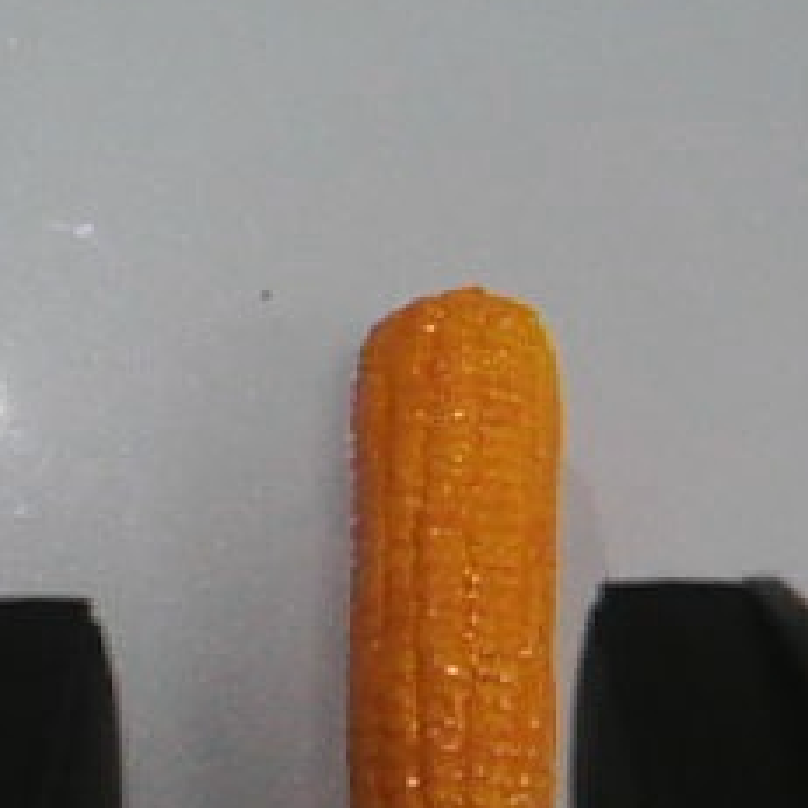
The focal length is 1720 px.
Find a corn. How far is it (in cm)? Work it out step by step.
Position in the image: (452, 624)
Edge pixels: (351, 633), (557, 636)
Span in the image = √((557 - 351)² + (636 - 633)²) = 206 px
True span ≈ 3.9 cm
Depth = focal length × true span / span in the image = 1720 × 3.9 / 206 = 32.6 cm
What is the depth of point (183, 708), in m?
0.35
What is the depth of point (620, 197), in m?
0.43
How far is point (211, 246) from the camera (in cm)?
42.0
